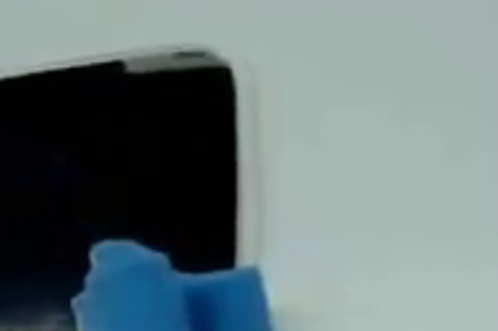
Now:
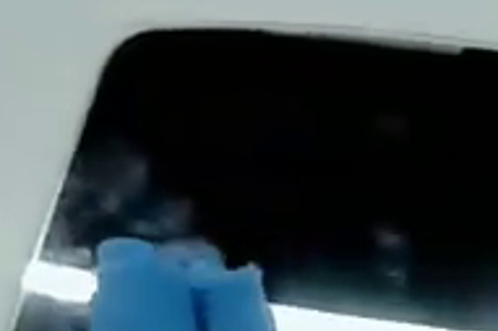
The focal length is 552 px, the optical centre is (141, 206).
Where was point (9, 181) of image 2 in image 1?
out of view
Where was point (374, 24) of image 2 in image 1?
out of view
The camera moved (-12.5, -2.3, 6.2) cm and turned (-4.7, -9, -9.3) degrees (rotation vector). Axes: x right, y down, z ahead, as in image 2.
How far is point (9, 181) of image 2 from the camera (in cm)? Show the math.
In image 1: out of view, so can't triangulate
Depth ≈ 19.2 cm
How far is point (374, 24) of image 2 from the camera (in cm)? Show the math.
In image 1: out of view, so can't triangulate
Depth ≈ 16.9 cm
